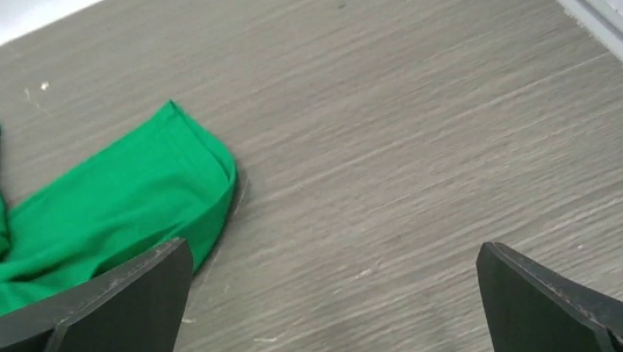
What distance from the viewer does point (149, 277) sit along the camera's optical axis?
121mm

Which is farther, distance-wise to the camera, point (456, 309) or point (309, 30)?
point (309, 30)

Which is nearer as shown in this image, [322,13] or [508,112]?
[508,112]

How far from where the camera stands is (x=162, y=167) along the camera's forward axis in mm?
338

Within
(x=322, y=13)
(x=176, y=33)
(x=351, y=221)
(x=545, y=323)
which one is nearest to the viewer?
(x=545, y=323)

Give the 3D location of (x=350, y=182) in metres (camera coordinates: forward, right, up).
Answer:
(0.291, 0.023, -0.004)

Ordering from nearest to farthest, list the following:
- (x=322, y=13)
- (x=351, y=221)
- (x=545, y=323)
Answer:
(x=545, y=323), (x=351, y=221), (x=322, y=13)

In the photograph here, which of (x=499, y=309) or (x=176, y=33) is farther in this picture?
(x=176, y=33)

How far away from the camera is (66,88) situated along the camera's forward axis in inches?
17.41

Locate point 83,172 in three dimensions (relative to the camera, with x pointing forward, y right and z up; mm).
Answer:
(361, -159, 2)

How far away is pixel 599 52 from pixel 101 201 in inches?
12.85

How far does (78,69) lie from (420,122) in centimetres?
31.6

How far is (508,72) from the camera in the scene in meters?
0.304

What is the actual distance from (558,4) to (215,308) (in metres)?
0.289

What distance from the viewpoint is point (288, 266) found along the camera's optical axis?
0.270 m

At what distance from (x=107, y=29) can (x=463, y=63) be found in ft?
1.100

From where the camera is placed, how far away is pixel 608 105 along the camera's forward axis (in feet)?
0.881

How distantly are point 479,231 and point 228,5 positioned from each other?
307 millimetres

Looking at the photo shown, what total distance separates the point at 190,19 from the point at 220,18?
0.032m

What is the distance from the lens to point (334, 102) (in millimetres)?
334

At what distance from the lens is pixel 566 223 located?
9.29 inches

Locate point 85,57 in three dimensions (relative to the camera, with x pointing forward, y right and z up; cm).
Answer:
(46.4, -20.2, 10.6)

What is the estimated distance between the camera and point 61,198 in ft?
1.158
